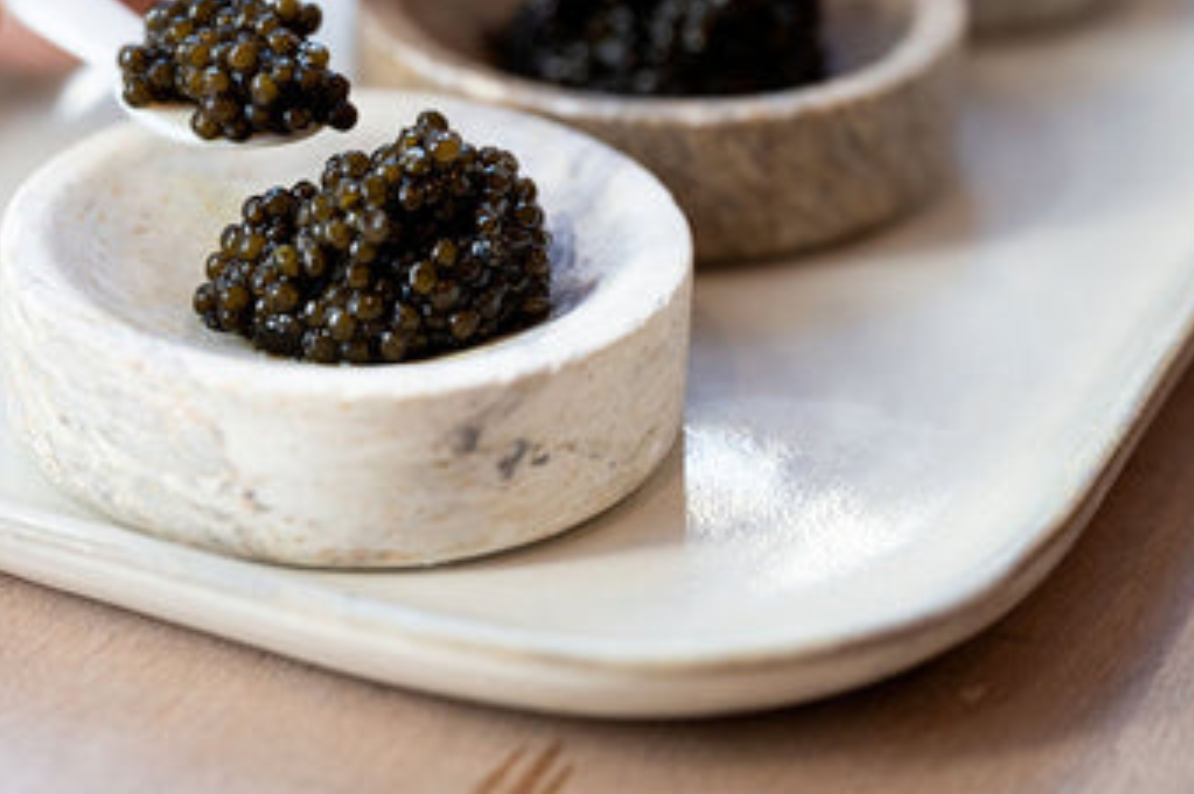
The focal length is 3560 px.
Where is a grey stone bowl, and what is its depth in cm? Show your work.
Pixel: (716, 138)
Edges: (365, 5), (954, 117)
Span in the image = sqrt((954 - 365)**2 + (117 - 5)**2) = 600 px
Actual span ~ 8.1 cm
Distance from the camera = focal length * actual span / span in the image = 3560 * 8.1 / 600 = 48.1 cm
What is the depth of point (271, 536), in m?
0.404
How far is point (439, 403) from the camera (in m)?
0.397
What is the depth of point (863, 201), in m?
0.477
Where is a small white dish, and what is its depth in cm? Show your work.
Pixel: (316, 421)
Edges: (8, 344), (681, 372)
Span in the image = sqrt((681 - 8)**2 + (372 - 344)**2) = 674 px
Actual span ~ 7.7 cm
Distance from the camera = focal length * actual span / span in the image = 3560 * 7.7 / 674 = 40.7 cm
